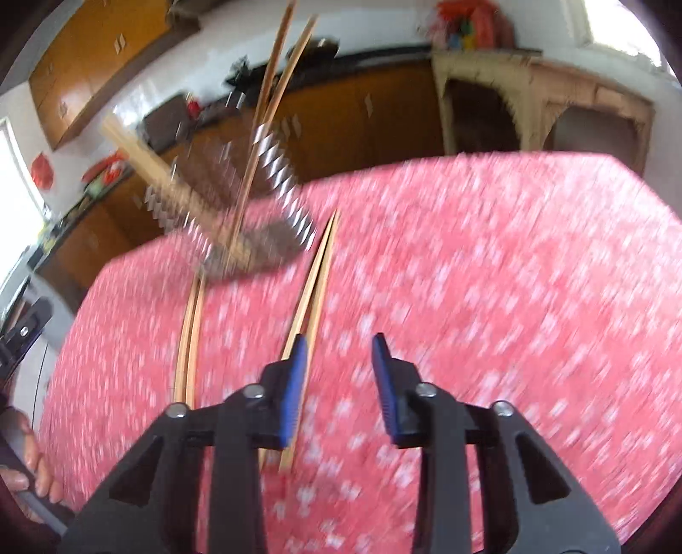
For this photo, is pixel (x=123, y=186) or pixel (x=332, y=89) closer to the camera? That would be pixel (x=332, y=89).
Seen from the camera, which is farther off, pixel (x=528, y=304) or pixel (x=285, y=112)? Pixel (x=285, y=112) is further.
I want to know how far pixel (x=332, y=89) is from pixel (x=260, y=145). They're about 45.0 inches apart.
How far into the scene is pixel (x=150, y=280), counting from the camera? The camera is 12.8 inches from pixel (x=150, y=280).
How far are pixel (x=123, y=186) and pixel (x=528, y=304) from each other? Best guess: 77.8 inches.
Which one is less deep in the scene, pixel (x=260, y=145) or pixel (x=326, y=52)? Pixel (x=260, y=145) sits closer.
